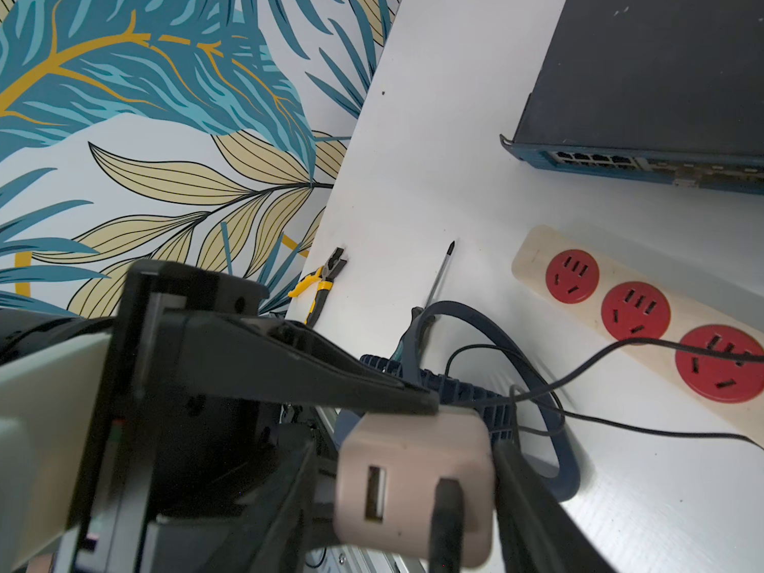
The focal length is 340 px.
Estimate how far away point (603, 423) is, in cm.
23.7
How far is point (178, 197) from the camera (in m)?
0.567
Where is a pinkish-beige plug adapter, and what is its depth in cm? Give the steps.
Location: (398, 453)
Endpoints: (337, 479), (493, 488)
Apparent span = √((493 - 337)² + (488 - 479)²) = 156 px
Physical span ≈ 3.9 cm
Distance from the camera = focal length × physical span / apparent span = 340 × 3.9 / 156 = 8.5 cm
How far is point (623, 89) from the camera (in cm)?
23.3
